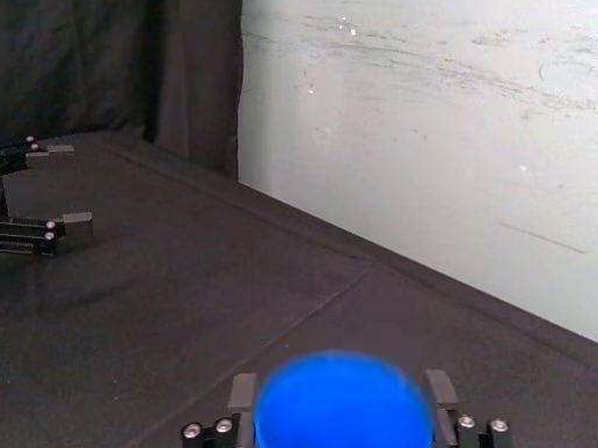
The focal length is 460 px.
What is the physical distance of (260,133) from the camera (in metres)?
0.98

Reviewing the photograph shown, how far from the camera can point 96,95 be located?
77.2 cm

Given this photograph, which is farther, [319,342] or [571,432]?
[319,342]

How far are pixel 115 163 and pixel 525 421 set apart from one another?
1.991 feet

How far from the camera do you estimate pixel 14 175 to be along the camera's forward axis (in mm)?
624

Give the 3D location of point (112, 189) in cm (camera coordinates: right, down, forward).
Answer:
(-24.1, -4.5, 60.0)

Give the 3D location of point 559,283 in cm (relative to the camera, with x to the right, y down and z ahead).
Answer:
(36.8, 8.4, 62.9)

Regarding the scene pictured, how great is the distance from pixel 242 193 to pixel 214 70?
31.8 centimetres

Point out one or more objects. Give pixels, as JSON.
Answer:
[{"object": "blue cup", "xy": [343, 421]}]

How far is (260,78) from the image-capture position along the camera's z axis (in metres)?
0.93

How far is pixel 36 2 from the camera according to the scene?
66.9 cm

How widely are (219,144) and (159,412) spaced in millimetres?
626

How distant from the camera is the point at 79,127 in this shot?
0.79 m

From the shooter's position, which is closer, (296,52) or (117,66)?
(117,66)

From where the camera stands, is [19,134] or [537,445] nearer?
[537,445]

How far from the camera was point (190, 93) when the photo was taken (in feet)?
2.70

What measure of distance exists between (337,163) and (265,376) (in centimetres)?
57.4

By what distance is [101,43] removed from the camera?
2.413ft
